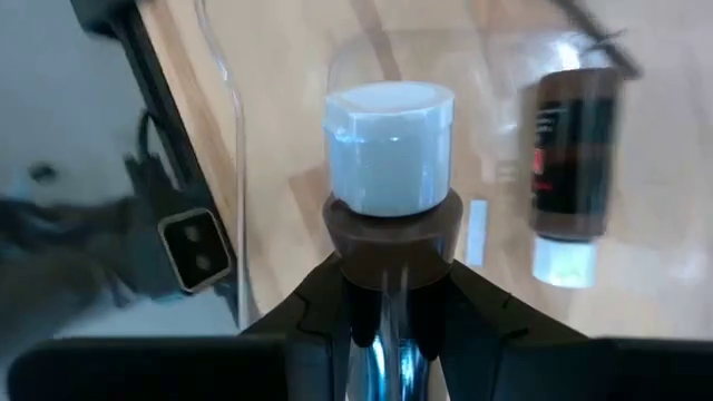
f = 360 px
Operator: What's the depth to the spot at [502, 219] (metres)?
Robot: about 0.202 metres
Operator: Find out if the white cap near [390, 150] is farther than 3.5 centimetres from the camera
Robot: yes
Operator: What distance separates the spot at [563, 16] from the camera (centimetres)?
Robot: about 17.8 centimetres
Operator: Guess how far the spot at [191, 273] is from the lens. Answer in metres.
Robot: about 0.210 metres
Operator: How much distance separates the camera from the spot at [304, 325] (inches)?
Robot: about 2.4 inches
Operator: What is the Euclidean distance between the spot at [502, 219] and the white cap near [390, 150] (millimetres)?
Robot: about 151 millimetres
